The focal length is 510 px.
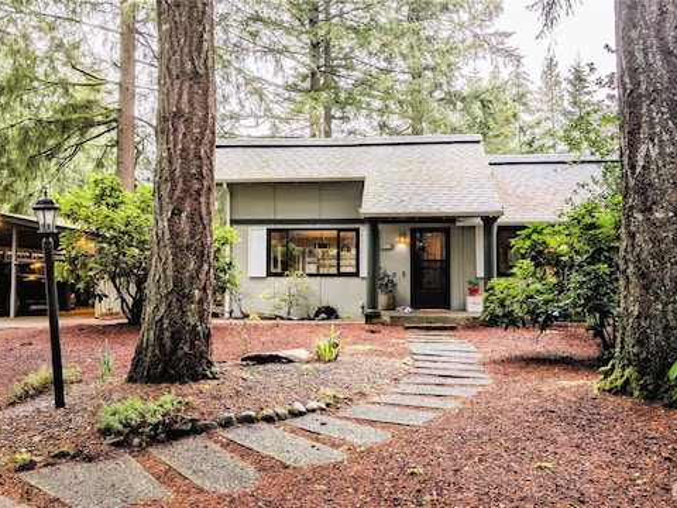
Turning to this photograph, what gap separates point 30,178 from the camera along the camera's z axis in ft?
40.6

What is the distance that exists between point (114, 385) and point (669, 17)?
17.0 ft

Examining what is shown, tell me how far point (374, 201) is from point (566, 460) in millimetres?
8521

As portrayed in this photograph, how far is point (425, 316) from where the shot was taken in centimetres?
1067

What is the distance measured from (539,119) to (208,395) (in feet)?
78.6

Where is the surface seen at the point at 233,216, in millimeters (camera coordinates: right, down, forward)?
(-2552, -905, 12357)

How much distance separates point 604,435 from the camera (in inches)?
120

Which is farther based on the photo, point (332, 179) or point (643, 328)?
point (332, 179)

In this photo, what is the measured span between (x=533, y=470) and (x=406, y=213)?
811 centimetres

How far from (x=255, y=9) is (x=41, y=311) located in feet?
35.0

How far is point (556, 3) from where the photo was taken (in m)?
5.30

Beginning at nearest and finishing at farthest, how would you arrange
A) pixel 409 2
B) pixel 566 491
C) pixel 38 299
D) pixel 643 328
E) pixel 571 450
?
pixel 566 491
pixel 571 450
pixel 643 328
pixel 38 299
pixel 409 2

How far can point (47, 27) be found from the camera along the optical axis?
11.0 meters

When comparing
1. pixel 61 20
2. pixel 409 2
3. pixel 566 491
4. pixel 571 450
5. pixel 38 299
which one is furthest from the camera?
pixel 409 2

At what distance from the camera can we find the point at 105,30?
11.9 metres

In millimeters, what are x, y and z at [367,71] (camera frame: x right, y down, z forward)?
(979, -6226, 17457)

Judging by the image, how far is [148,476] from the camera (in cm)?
300

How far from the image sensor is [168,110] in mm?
4716

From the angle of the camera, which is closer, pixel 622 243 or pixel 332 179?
pixel 622 243

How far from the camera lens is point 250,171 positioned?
1225 cm

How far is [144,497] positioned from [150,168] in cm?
1414

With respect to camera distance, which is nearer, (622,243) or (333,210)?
(622,243)

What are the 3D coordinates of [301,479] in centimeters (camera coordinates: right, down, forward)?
(-21, 127, 289)
